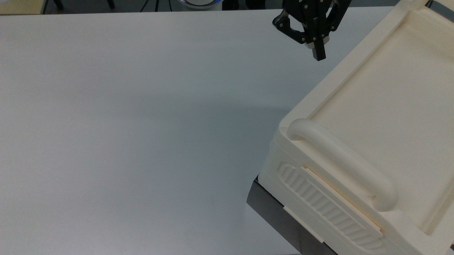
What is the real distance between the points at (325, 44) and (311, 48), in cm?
2.4
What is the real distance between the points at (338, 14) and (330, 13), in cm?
2.0
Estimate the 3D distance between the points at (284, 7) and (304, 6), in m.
0.029
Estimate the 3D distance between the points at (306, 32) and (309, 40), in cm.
1.8
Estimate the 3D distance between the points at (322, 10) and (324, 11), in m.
0.004
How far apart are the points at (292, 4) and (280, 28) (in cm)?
4.0
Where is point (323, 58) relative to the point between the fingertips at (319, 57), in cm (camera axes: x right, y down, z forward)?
0.3, 0.3, -1.1
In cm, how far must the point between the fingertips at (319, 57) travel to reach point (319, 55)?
1.6
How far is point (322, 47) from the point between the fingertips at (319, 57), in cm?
2.6
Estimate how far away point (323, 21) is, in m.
0.502
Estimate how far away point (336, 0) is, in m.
0.498
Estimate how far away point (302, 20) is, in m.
0.503
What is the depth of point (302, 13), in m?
0.491
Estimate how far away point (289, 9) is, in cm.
49.0
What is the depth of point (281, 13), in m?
0.502
